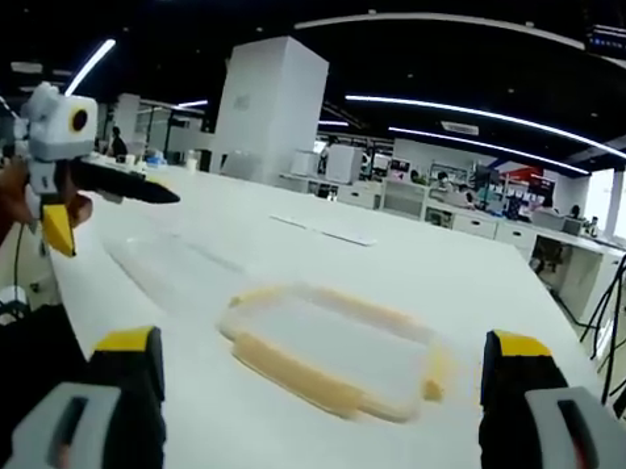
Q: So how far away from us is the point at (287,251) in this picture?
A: 50.0 centimetres.
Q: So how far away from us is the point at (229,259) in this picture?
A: 41.7 centimetres.
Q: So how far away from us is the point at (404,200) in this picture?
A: 243.4 centimetres.
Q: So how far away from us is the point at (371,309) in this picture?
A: 31.2 centimetres.
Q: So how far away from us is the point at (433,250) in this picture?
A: 66.5 centimetres.
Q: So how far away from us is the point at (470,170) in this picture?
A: 499.8 centimetres.
